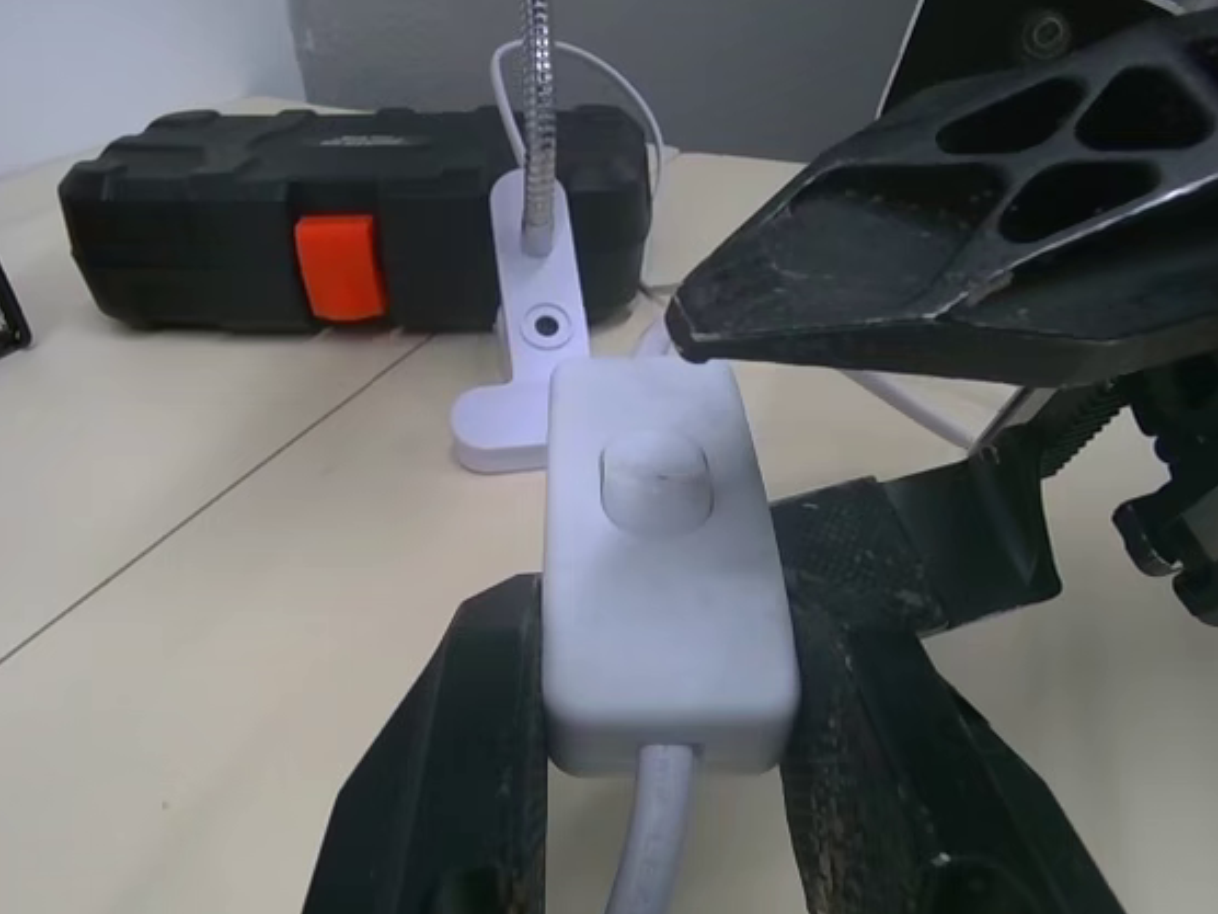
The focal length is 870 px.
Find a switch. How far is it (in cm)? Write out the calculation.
Location: (667, 566)
Edges: (546, 565), (780, 565)
Span in pixels = 780 - 546 = 234 px
Physical span: about 2.3 cm
Depth = focal length * physical span / span in pixels = 870 * 2.3 / 234 = 8.6 cm
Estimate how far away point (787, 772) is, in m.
0.081
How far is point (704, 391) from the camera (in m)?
0.101
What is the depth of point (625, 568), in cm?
8.4
